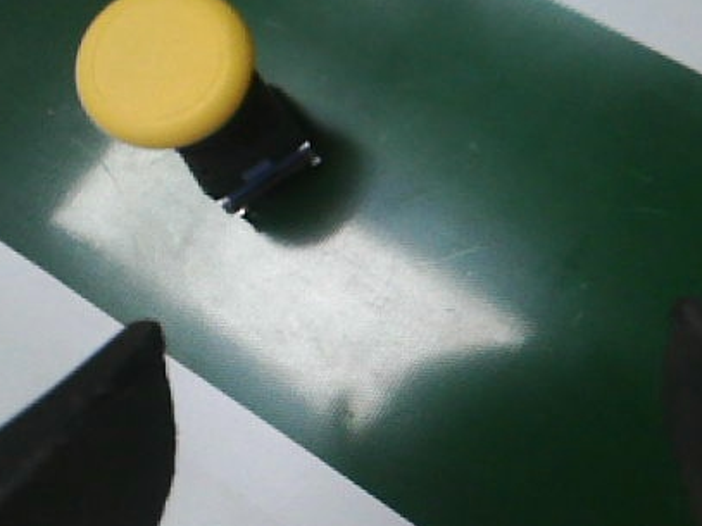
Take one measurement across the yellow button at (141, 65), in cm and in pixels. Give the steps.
Real span ~ 3.6 cm
Edges: (76, 65), (252, 65)
Span in the image = 252 - 76 = 176 px
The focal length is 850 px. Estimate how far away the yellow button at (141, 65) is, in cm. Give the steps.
Distance from the camera = focal length * real span / span in the image = 850 * 3.6 / 176 = 17.4 cm
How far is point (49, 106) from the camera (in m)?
0.26
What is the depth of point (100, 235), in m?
0.25
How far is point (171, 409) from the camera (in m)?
0.11
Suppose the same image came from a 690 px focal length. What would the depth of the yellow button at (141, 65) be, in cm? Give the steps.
Distance from the camera = focal length * real span / span in the image = 690 * 3.6 / 176 = 14.1 cm
